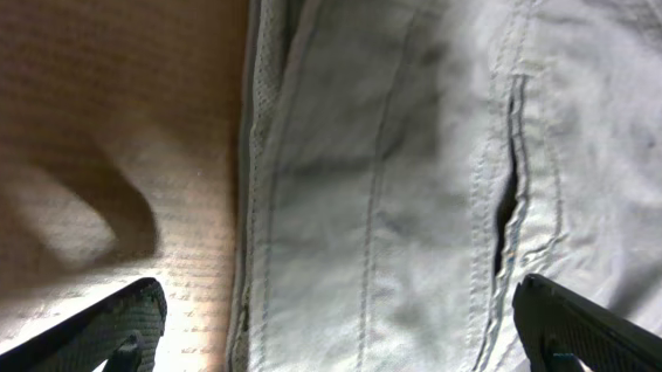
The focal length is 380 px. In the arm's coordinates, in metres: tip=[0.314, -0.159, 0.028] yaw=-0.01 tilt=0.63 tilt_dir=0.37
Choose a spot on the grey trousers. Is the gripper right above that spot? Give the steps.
Grey trousers: at (420, 83)
Where the gripper would land: (276, 243)
Gap right in the picture ≈ 0.057 m
Gap up in the picture ≈ 0.051 m
Picture right, in the arm's axes = (cos(yaw), sin(yaw)) = (cos(-0.01), sin(-0.01)) = (1.000, -0.010)
Picture up, in the arm's axes = (-sin(yaw), cos(yaw)) = (0.010, 1.000)
Move = gap right × picture right + gap up × picture up = 0.057 × (1.000, -0.010) + 0.051 × (0.010, 1.000) = (0.058, 0.050) m
Goal = tip + move = (0.314, -0.159) + (0.058, 0.050) = (0.372, -0.109) m
Distance to move = √(0.058² + 0.050²) = 0.077 m
Lined up (within 0.02 m)? 0.077 ≥ 0.02, so no
